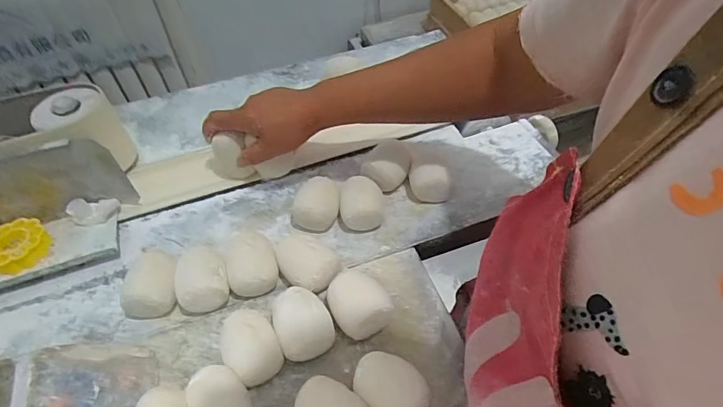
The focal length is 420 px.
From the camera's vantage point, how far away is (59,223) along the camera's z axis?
49.2cm

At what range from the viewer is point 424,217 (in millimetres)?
500

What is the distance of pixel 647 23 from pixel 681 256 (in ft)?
0.396

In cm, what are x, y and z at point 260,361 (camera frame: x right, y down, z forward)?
(-8.9, 13.8, 37.0)

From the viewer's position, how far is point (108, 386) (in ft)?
1.162

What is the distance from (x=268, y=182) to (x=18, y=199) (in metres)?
0.273

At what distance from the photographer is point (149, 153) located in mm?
586

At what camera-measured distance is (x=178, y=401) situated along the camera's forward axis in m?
0.340

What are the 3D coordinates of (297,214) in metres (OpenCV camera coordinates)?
(-0.071, 0.012, 0.471)

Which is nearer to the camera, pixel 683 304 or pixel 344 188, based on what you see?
pixel 683 304

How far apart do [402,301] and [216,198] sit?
265mm

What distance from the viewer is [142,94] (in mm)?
1257

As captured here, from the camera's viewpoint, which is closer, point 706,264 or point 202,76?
point 706,264

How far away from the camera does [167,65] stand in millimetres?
1222

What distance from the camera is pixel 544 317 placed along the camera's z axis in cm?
24.7

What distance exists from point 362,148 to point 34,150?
0.366 meters

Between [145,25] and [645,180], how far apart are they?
1.239 metres

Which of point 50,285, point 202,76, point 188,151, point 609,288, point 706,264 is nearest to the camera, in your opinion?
point 706,264

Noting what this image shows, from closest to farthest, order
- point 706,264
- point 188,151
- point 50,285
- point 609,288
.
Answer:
point 706,264, point 609,288, point 50,285, point 188,151

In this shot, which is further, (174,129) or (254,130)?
(174,129)

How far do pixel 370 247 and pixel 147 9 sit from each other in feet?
3.234

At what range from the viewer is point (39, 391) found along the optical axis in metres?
0.321

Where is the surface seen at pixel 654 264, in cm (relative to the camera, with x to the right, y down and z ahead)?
(13.5, 2.8, 19.4)
